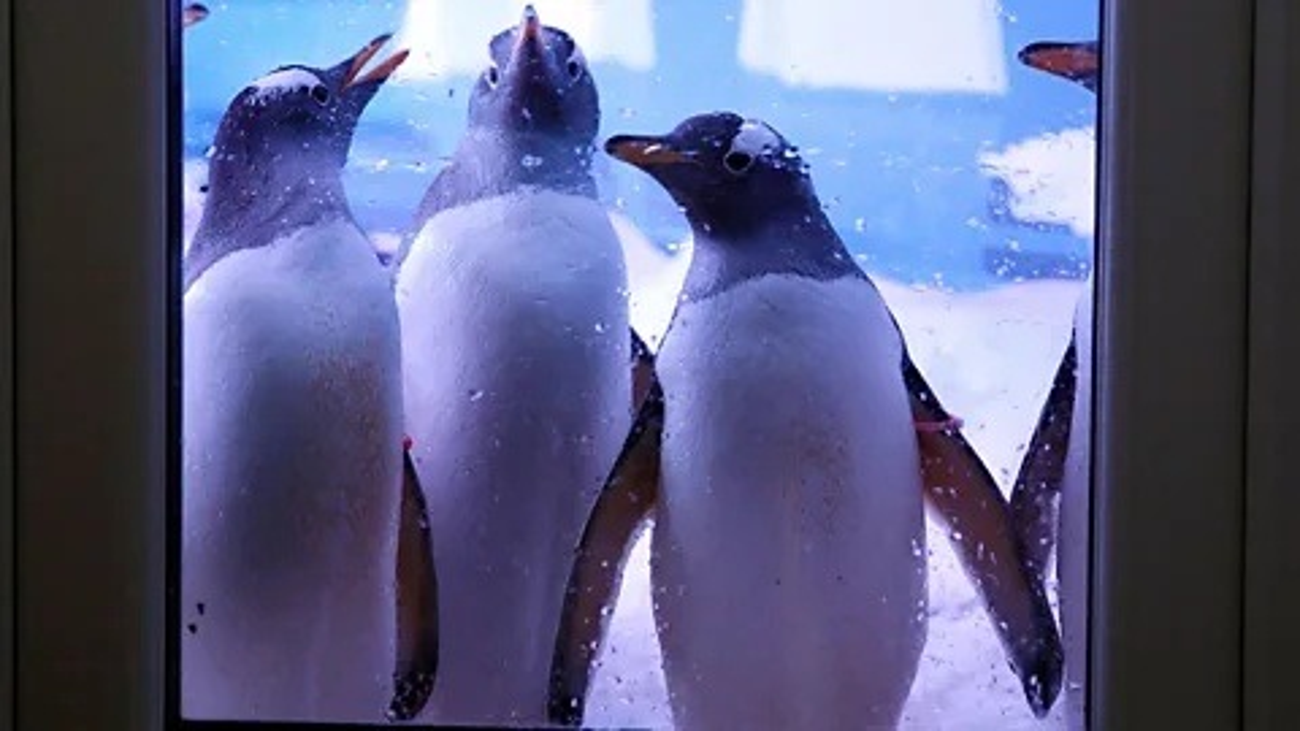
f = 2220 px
How far does pixel x=272, y=488 lie from the point of view of this shot? Report lengths in meters. No need to be exact. 1.6 metres
Is the penguin with open beak at x=296, y=426 less than 3 metres from the camera? yes
In three-dimensional space, how far apart are pixel x=987, y=136 and pixel x=272, y=488? Report lengths in meters. No need to be exact. 0.6 metres
